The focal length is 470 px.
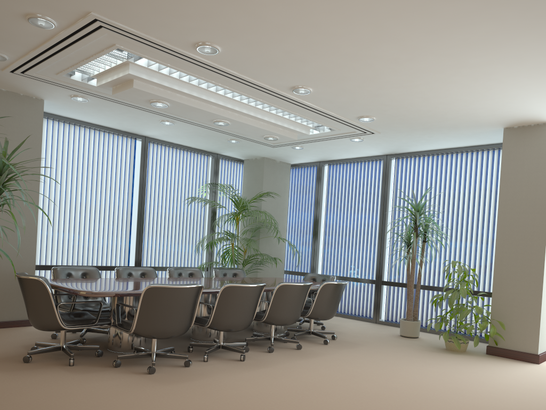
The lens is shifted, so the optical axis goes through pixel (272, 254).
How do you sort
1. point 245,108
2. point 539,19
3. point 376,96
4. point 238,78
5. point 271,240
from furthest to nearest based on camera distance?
point 271,240 → point 245,108 → point 376,96 → point 238,78 → point 539,19

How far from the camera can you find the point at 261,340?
5922mm

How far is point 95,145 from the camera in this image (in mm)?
7618

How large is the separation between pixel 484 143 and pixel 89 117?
6.01 metres

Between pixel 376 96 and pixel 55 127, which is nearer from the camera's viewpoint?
pixel 376 96

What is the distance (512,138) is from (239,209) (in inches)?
183

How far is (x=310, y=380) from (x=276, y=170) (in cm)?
589

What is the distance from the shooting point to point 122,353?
203 inches

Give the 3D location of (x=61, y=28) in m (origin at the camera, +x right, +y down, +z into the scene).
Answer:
(-1.83, -1.96, 4.07)

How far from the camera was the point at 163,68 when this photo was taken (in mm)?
4907

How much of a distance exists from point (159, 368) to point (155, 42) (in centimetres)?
305

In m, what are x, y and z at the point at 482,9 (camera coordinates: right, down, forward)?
(1.49, -1.74, 3.34)

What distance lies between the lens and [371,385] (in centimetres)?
452

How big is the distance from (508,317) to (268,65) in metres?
4.41

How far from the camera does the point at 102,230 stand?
7803 millimetres

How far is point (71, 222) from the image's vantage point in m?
7.42

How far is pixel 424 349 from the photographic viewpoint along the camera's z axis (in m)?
6.41

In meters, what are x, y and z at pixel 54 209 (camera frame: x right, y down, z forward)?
(-3.35, -0.70, 7.21)

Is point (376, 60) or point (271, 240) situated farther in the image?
point (271, 240)

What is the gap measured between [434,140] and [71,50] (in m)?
5.14

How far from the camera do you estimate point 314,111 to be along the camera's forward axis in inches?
239

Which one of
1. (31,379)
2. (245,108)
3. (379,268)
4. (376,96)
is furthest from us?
(379,268)

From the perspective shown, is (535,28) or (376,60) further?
(376,60)
